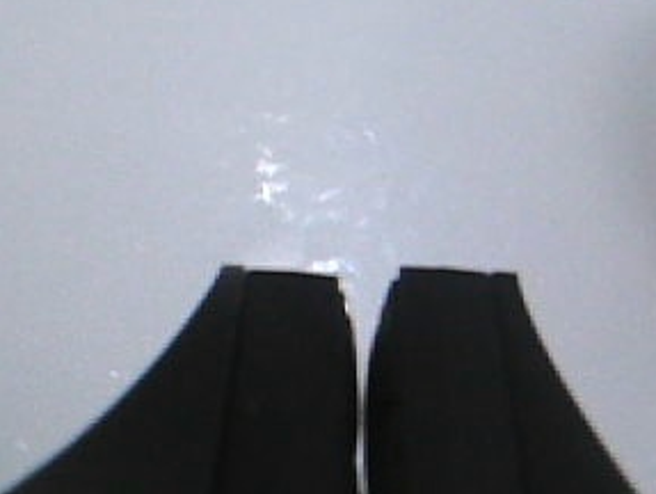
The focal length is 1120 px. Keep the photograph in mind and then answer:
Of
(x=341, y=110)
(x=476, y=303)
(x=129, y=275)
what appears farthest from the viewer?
(x=341, y=110)

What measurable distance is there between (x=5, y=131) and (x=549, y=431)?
17.95 inches

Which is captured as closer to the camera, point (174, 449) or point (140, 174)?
point (174, 449)

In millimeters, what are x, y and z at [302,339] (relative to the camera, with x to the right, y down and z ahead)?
(-2, 8, 104)

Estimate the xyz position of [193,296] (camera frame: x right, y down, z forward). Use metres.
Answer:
(-0.054, 0.019, 0.462)

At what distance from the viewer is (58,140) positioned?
1.672 feet

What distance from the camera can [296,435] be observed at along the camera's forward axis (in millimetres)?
91

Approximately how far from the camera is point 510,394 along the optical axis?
9.7 centimetres

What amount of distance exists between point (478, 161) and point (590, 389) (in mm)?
116

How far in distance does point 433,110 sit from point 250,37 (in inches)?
3.95

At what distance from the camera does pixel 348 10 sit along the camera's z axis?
0.552m

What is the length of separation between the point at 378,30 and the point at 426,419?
0.466 meters

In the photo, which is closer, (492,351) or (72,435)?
(492,351)

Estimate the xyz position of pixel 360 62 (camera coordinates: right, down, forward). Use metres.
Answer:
(0.015, -0.088, 0.532)

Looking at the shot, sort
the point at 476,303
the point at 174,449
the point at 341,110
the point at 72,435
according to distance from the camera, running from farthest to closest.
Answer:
the point at 341,110 > the point at 72,435 > the point at 476,303 > the point at 174,449

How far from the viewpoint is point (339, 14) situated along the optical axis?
0.550 metres

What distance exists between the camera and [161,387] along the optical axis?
0.095 metres

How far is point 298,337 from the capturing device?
4.10 inches

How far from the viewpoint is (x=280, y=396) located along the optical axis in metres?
0.096

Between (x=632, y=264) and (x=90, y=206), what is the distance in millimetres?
230

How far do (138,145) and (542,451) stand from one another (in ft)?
1.422

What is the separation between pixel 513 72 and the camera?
1.725 ft

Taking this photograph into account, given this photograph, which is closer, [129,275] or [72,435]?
[72,435]
